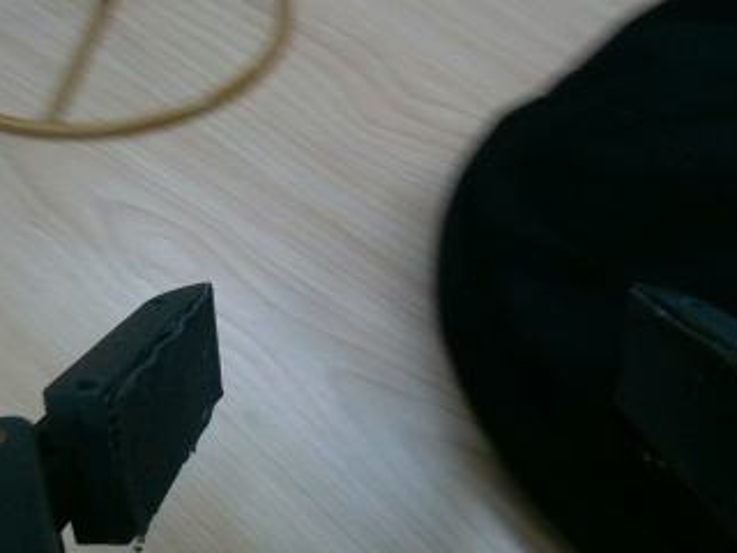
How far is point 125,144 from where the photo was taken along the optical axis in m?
0.185

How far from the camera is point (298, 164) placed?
7.46 inches

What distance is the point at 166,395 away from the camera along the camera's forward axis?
0.251 ft

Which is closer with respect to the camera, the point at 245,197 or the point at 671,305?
the point at 671,305

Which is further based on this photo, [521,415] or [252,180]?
[252,180]

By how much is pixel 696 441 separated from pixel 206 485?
0.114 metres

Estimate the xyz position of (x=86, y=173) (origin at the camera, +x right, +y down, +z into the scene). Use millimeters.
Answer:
(-100, -36, 177)

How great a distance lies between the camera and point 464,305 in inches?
6.25

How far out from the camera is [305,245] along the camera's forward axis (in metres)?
0.172

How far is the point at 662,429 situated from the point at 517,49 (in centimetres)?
20.9

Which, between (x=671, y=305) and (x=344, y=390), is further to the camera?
(x=344, y=390)

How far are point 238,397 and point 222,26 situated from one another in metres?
0.169

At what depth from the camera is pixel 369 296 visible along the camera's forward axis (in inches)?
6.52

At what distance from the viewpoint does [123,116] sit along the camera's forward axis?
19.1cm

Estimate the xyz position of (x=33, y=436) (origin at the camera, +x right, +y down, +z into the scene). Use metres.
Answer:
(-0.041, 0.020, 0.062)

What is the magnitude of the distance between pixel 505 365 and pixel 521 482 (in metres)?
0.032

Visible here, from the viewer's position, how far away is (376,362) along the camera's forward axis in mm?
155

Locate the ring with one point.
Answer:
(95, 123)
